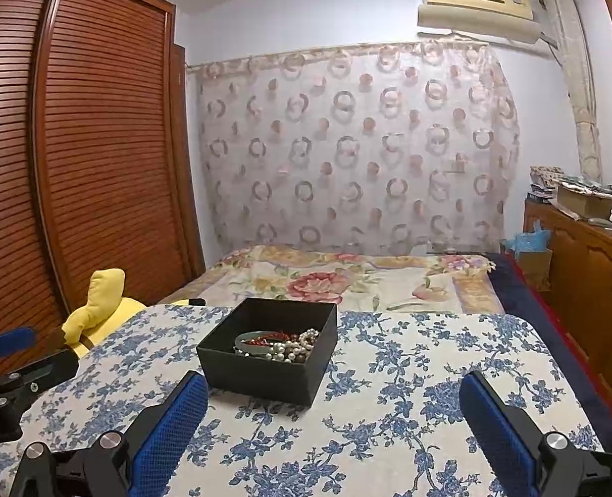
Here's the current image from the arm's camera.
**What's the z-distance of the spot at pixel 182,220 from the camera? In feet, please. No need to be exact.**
5ft

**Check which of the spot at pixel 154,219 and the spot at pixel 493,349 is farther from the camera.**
The spot at pixel 154,219

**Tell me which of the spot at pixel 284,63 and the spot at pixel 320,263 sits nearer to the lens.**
The spot at pixel 320,263

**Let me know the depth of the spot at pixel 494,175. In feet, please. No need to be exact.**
6ft

